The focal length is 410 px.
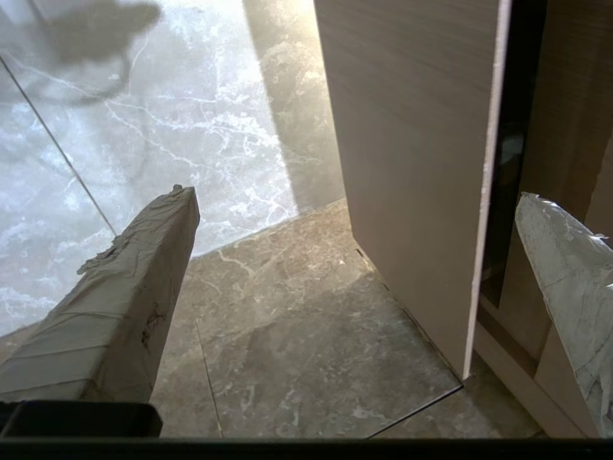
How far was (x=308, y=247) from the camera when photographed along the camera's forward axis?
0.788m

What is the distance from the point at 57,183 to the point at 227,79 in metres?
0.315

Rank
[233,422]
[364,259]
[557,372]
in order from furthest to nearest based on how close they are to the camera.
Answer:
[364,259] > [233,422] > [557,372]

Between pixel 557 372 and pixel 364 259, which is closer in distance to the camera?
pixel 557 372

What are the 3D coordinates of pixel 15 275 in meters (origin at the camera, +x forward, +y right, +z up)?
(0.726, -0.500, -0.077)

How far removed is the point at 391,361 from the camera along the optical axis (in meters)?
0.560

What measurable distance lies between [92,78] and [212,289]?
0.388m

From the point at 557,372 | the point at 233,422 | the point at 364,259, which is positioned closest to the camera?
the point at 557,372

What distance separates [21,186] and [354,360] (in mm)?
568

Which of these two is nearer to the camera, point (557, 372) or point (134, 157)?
point (557, 372)

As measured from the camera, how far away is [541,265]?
0.098 meters

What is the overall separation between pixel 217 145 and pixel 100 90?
0.191m

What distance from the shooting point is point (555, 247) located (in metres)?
0.096

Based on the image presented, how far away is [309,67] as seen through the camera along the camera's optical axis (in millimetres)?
697

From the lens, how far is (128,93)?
0.622 metres

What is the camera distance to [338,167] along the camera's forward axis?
0.836m

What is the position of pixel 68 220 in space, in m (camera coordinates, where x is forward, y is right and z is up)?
(0.706, -0.398, 0.015)

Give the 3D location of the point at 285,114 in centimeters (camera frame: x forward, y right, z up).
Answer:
(72.9, -3.6, 20.3)

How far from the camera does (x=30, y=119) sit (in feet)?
1.968

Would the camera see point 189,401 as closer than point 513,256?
No

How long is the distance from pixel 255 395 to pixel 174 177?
15.42 inches

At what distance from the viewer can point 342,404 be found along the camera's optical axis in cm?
52.9

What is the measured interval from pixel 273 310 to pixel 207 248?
0.750ft
